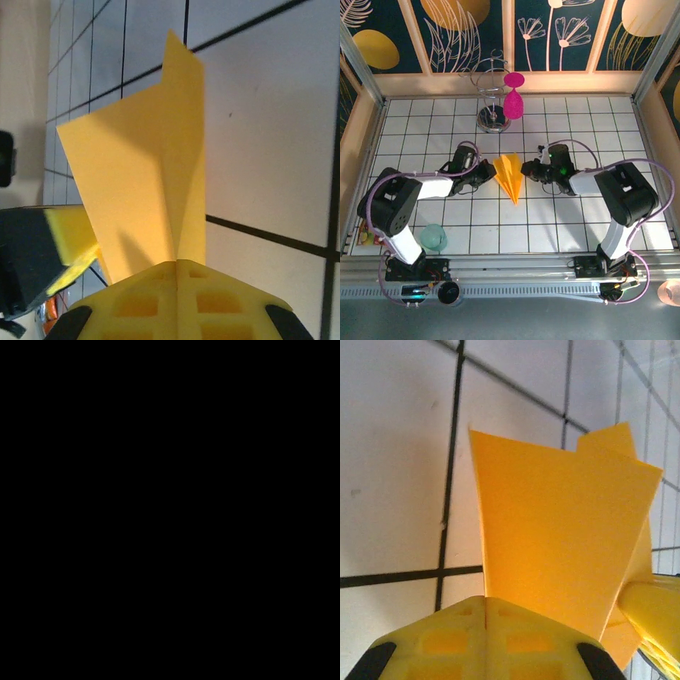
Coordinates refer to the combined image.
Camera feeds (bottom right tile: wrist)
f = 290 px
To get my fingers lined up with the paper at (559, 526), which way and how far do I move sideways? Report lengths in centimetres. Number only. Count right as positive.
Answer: 3.3
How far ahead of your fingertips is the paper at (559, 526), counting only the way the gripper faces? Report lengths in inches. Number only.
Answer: 1.4
